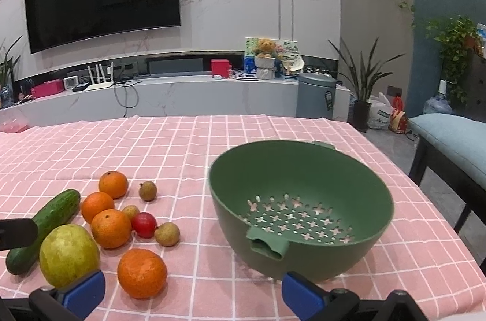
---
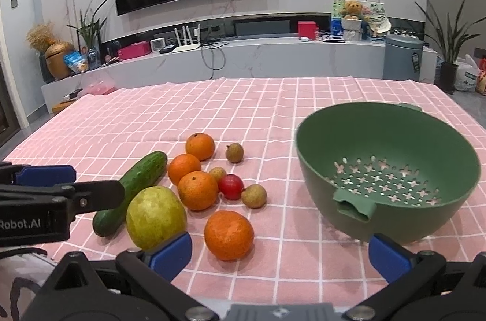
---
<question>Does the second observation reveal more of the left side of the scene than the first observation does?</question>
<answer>yes</answer>
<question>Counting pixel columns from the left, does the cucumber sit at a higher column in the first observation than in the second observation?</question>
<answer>no</answer>
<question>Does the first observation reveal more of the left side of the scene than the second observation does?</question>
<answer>no</answer>
